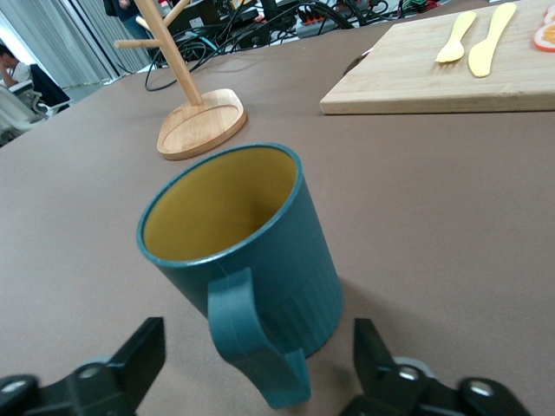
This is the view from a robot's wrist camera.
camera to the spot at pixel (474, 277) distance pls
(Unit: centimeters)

About 18.6 cm.

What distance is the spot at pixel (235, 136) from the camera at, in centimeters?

About 44.3 cm.

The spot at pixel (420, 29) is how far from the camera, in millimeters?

Somewhere near 457 mm.

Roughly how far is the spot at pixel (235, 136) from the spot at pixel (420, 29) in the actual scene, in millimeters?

Straight line: 293 mm.

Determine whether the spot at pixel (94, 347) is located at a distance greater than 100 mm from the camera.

Yes

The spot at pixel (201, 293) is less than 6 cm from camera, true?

No

